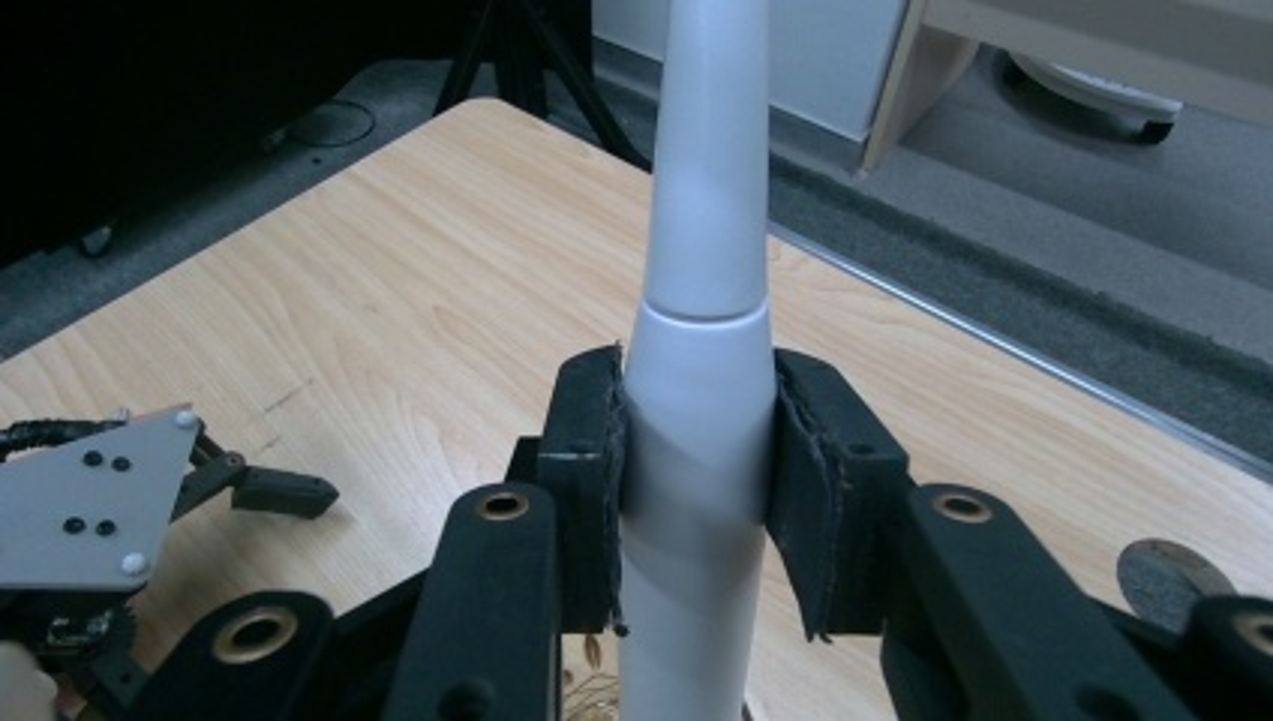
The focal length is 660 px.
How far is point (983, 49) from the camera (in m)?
1.69
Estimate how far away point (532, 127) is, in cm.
50.4
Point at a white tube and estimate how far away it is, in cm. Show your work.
Pixel: (701, 358)
Edges: (629, 359), (773, 362)
Size in the image = √((773 - 629)² + (362 - 359)²) = 144 px
True size ≈ 1.9 cm
Depth = focal length × true size / size in the image = 660 × 1.9 / 144 = 8.7 cm
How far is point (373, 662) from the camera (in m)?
0.06
